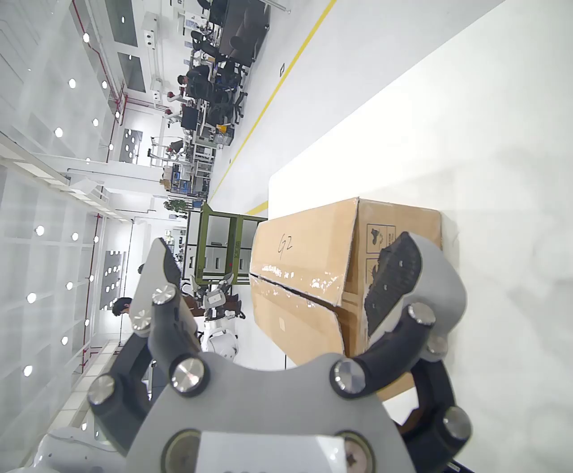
Point 213,83 closer than point 110,172?
Yes.
Point 211,71 closer than point 159,45?
Yes.
Point 134,148 closer than point 496,188?
No.
Distance of point 483,358 relative to point 159,45? Answer in metres. Round it. Tell me briefly.
That's roughly 7.1 m.
Determine whether point 483,358 is located at a distance greater than 0.4 m from the camera.
No.
